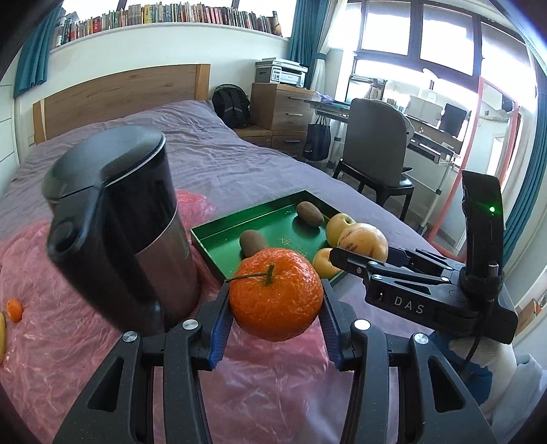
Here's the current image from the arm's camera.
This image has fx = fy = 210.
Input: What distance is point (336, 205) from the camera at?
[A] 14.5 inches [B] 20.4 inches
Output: B
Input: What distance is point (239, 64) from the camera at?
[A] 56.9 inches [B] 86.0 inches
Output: A
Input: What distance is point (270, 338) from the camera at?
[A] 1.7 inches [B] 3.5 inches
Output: B
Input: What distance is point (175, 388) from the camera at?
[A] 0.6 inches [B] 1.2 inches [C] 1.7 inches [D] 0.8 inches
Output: C
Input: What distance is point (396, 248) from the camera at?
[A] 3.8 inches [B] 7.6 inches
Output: B
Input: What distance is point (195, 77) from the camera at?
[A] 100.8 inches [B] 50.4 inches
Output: B
